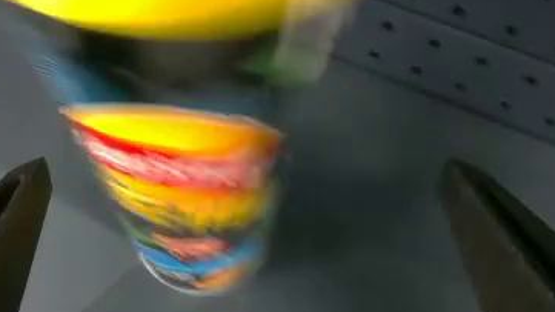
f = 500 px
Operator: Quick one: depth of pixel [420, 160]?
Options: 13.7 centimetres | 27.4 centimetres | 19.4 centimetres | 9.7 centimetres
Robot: 27.4 centimetres
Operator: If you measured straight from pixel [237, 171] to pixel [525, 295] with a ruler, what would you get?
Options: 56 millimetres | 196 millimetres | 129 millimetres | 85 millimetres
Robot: 56 millimetres
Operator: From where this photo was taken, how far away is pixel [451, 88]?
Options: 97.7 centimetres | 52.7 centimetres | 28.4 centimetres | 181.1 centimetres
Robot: 28.4 centimetres
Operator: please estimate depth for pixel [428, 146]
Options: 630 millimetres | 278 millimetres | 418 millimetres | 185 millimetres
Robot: 278 millimetres
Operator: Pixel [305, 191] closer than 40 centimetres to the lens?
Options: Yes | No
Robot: Yes
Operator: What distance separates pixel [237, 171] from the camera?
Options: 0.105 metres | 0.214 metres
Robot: 0.105 metres
